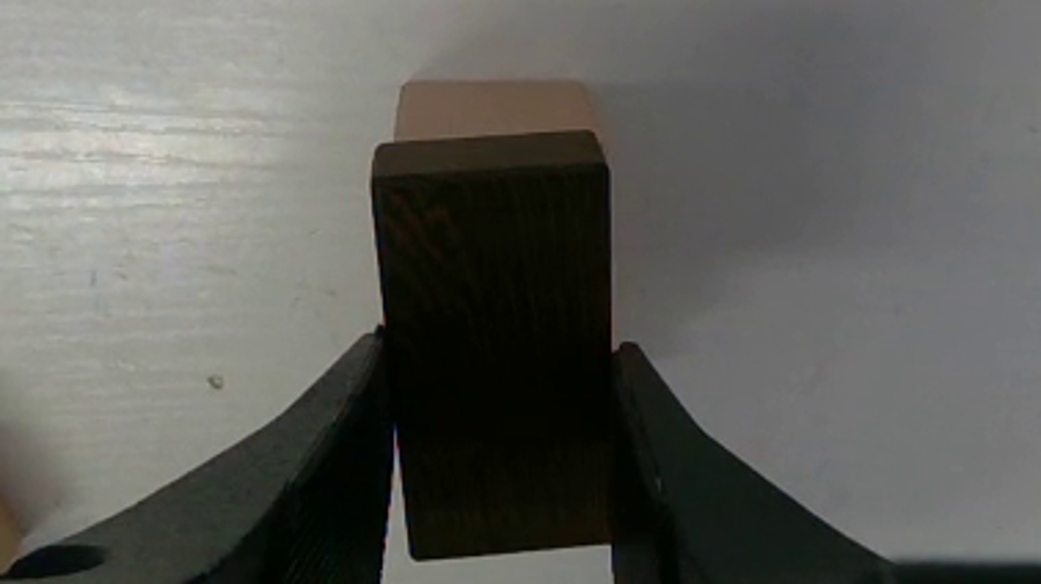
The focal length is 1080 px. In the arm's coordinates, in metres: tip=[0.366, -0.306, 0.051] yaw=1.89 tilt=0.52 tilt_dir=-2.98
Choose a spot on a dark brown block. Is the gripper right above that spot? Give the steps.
Dark brown block: pixel (497, 337)
Going straight down, the gripper lands at: (501, 352)
Offset right in the picture ≈ 0.000 m
Offset up in the picture ≈ 0.005 m
Picture right, in the arm's axes = (cos(yaw), sin(yaw)) = (cos(1.89), sin(1.89)) = (-0.314, 0.949)
Picture up, in the arm's axes = (-sin(yaw), cos(yaw)) = (-0.949, -0.314)
Move = offset right · picture right + offset up · picture up = 0.000 · (-0.314, 0.949) + 0.005 · (-0.949, -0.314) = (-0.005, -0.002) m
Target = tip + move = (0.366, -0.306) + (-0.005, -0.002) = (0.361, -0.308) m
Length of the move = √((-0.005)² + (-0.002)²) = 0.005 m
Lined up (within 0.02 m)? 0.005 < 0.02, so yes
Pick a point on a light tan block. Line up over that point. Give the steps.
Light tan block: pixel (497, 108)
Going straight down, the gripper lands at: (501, 352)
Offset right in the picture ≈ 0.001 m
Offset up in the picture ≈ 0.028 m
Picture right, in the arm's axes = (cos(yaw), sin(yaw)) = (cos(1.89), sin(1.89)) = (-0.314, 0.949)
Picture up, in the arm's axes = (-sin(yaw), cos(yaw)) = (-0.949, -0.314)
Move = offset right · picture right + offset up · picture up = 0.001 · (-0.314, 0.949) + 0.028 · (-0.949, -0.314) = (-0.027, -0.008) m
Target = tip + move = (0.366, -0.306) + (-0.027, -0.008) = (0.339, -0.314) m
Length of the move = √((-0.027)² + (-0.008)²) = 0.028 m
Lined up already (within 0.02 m)? 0.028 ≥ 0.02, so no
